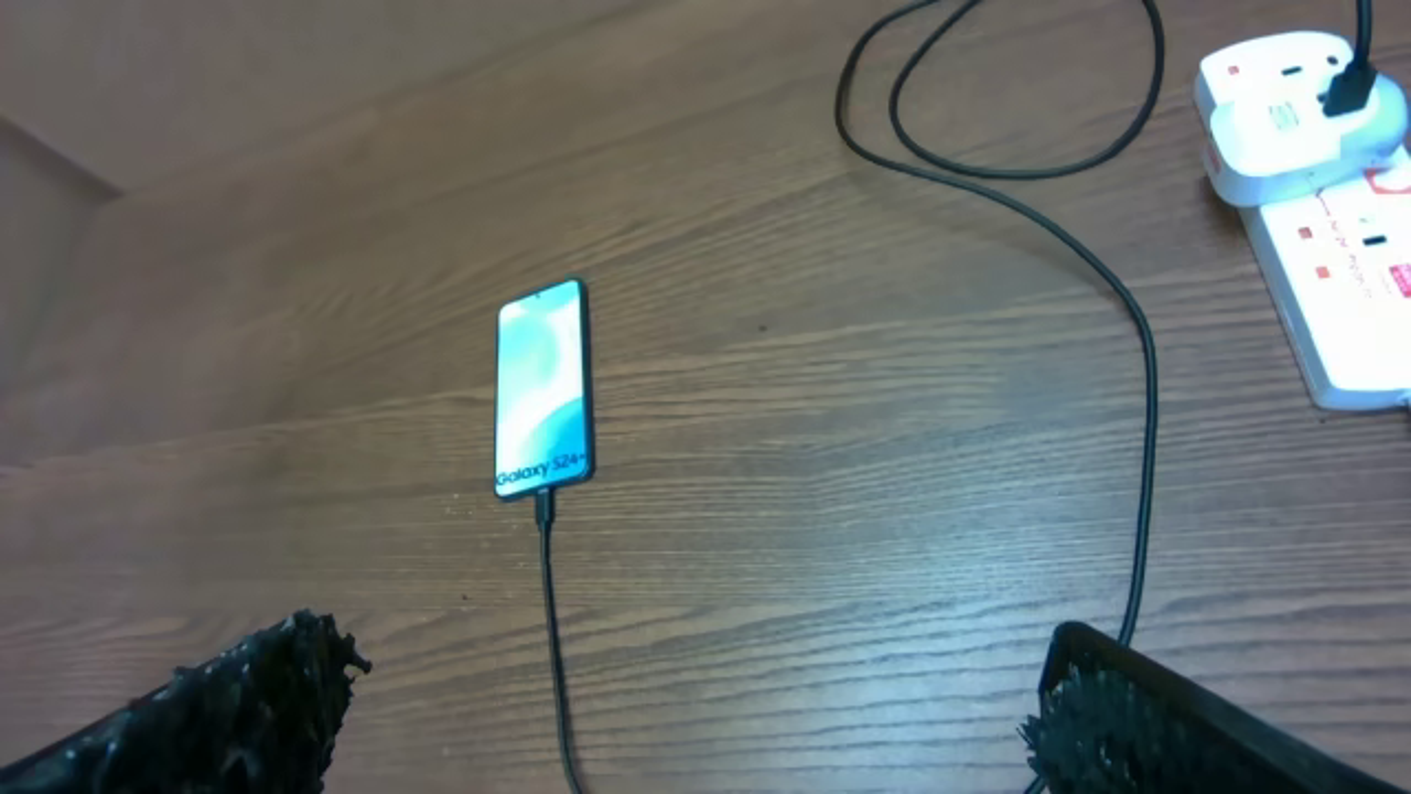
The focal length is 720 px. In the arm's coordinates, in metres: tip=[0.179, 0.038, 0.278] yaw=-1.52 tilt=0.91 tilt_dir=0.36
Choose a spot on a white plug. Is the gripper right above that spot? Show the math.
White plug: at (1286, 151)
Where the gripper would land: (920, 702)
Error right in the image ≈ 0.193 m
Error up in the image ≈ 0.230 m
Image right, in the arm's axes = (cos(yaw), sin(yaw)) = (cos(-1.52), sin(-1.52)) = (0.051, -0.999)
Image up, in the arm's axes = (-sin(yaw), cos(yaw)) = (0.999, 0.051)
Move = error right × image right + error up × image up = 0.193 × (0.051, -0.999) + 0.230 × (0.999, 0.051) = (0.240, -0.181) m
New position = tip + move = (0.179, 0.038) + (0.240, -0.181) = (0.419, -0.143) m
Distance to move = √(0.240² + (-0.181)²) = 0.301 m
Lined up (within 0.02 m)? 0.301 ≥ 0.02, so no
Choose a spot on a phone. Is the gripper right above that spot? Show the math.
Phone: at (541, 351)
Where the gripper would land: (920, 702)
Error right in the image ≈ -0.239 m
Error up in the image ≈ 0.231 m
Image right, in the arm's axes = (cos(yaw), sin(yaw)) = (cos(-1.52), sin(-1.52)) = (0.051, -0.999)
Image up, in the arm's axes = (-sin(yaw), cos(yaw)) = (0.999, 0.051)
Move = error right × image right + error up × image up = -0.239 × (0.051, -0.999) + 0.231 × (0.999, 0.051) = (0.219, 0.251) m
New position = tip + move = (0.179, 0.038) + (0.219, 0.251) = (0.398, 0.289) m
Distance to move = √(0.219² + 0.251²) = 0.333 m
Lined up (within 0.02 m)? 0.333 ≥ 0.02, so no
